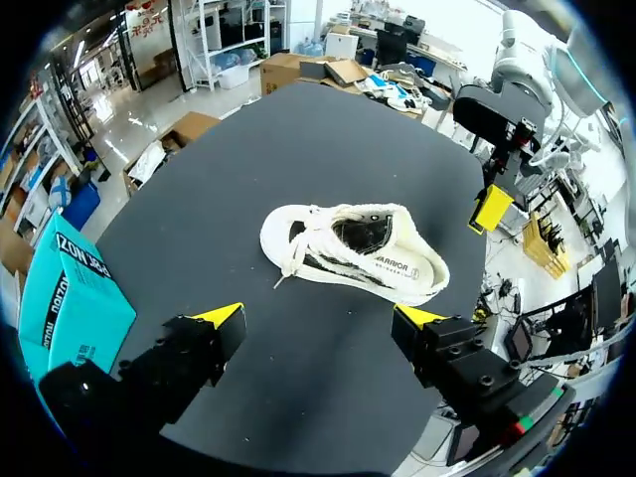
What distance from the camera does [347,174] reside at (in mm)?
380

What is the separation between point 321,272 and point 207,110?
251.0 centimetres

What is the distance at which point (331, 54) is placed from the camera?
8.902 ft

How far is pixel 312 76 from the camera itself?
1150 mm

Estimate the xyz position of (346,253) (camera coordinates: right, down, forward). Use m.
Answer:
(0.027, 0.021, 0.215)

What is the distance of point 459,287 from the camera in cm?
29.0

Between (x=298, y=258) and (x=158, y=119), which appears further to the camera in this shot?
(x=158, y=119)

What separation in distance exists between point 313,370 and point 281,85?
6.036ft

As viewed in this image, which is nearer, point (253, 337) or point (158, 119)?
point (253, 337)

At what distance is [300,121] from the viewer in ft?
1.516

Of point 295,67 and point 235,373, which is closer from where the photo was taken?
point 235,373

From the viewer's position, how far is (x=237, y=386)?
197 millimetres

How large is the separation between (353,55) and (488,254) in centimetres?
371.5

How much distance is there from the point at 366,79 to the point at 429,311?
148.3 cm

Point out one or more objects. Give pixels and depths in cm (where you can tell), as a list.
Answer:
- shoe (348, 253): 21.5 cm
- printed insole (402, 266): 26.5 cm
- shoebox (75, 299)
- loose laces (293, 260)

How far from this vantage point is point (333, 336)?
244 millimetres

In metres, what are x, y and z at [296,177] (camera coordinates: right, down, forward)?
(-0.042, -0.100, 0.366)

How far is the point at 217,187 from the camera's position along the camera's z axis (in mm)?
341
